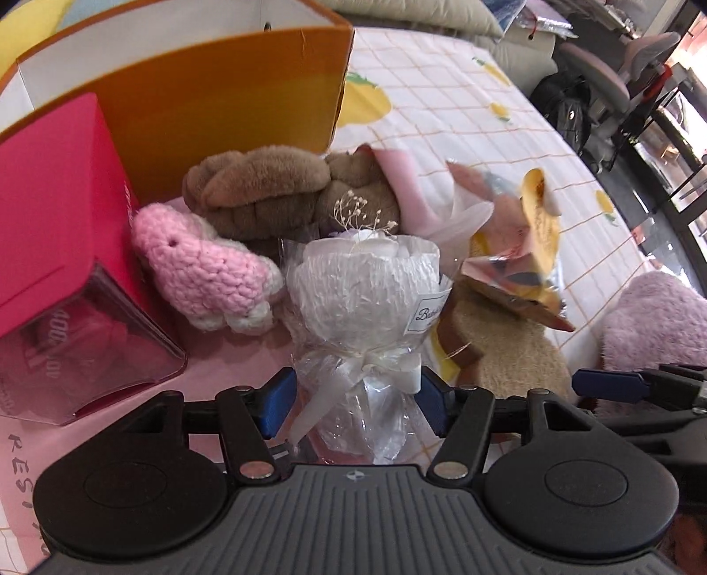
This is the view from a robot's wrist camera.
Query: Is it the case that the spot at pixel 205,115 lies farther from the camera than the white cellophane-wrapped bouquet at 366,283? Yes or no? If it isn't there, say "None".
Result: Yes
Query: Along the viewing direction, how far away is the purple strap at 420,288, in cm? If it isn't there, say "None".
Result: None
